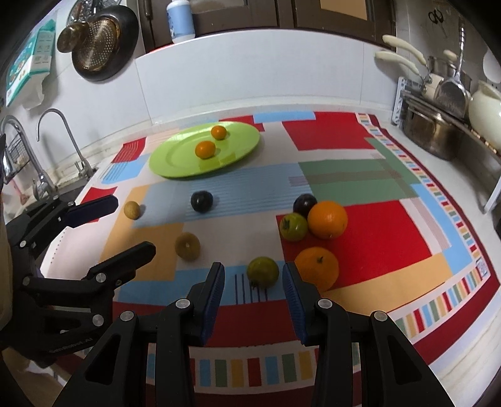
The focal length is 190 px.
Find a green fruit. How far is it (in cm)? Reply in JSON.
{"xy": [263, 271], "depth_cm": 15.3}
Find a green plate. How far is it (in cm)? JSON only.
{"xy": [174, 158], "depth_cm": 33.9}
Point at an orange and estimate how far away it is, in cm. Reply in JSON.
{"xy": [327, 218], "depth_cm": 17.1}
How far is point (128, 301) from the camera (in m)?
0.157
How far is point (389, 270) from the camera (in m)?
0.157
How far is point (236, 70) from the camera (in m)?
0.360
